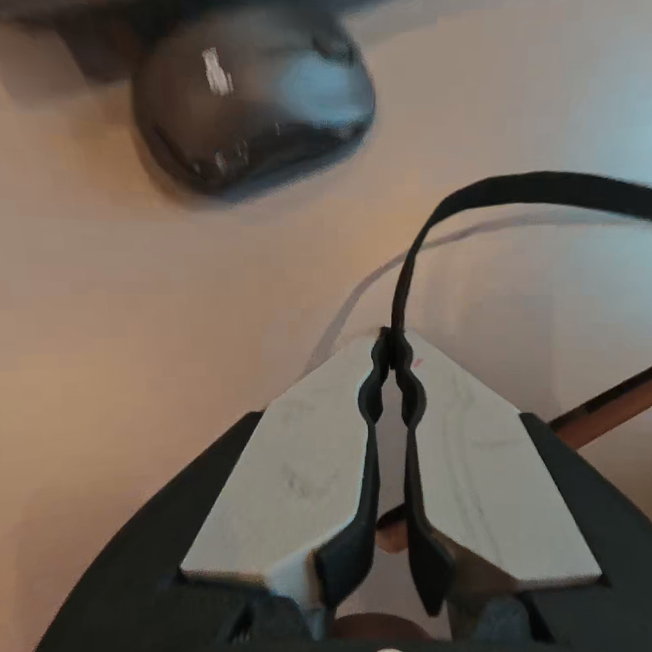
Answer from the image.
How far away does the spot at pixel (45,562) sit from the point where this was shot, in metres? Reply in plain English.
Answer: Looking through the camera, the spot at pixel (45,562) is about 0.188 metres away.
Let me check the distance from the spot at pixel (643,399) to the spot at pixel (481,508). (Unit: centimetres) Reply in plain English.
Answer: The distance separating the spot at pixel (643,399) and the spot at pixel (481,508) is roughly 21.7 centimetres.
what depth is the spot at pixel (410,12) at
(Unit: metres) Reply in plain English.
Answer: The range from the camera to the spot at pixel (410,12) is 0.224 metres.
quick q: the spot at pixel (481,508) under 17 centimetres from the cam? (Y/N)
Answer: Y
